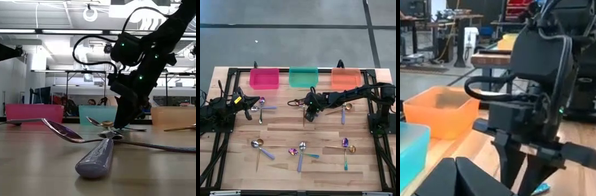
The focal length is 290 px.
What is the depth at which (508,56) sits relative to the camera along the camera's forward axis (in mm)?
1887

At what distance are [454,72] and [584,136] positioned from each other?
14.526ft

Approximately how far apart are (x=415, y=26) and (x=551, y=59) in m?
5.13

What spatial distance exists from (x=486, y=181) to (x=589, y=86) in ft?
2.21

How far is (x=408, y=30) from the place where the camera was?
209.33 inches

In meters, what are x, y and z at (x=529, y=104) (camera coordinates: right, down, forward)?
(0.034, 0.008, 0.358)

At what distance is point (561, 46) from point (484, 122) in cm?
17.2

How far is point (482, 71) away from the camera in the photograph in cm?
192.4

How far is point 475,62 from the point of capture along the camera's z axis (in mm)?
1879

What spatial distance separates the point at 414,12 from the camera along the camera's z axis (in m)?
4.93

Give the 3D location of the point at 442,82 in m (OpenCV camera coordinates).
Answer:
(-0.867, -0.251, 4.428)

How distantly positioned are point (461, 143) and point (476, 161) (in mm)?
84

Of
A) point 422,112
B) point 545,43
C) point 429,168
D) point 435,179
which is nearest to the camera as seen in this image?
point 435,179

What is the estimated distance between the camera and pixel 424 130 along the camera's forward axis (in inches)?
18.46

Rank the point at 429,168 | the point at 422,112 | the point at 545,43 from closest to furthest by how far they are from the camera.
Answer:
the point at 545,43 < the point at 429,168 < the point at 422,112

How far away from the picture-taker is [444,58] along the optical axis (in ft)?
17.31

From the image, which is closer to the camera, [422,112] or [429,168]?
[429,168]

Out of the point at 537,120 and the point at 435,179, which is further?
the point at 537,120

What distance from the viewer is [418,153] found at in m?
0.42

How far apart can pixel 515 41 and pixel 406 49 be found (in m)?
5.52

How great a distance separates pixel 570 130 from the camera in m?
0.68

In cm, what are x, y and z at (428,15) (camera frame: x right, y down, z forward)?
(-118.9, -142.1, 492.5)

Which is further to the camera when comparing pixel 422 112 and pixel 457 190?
pixel 422 112
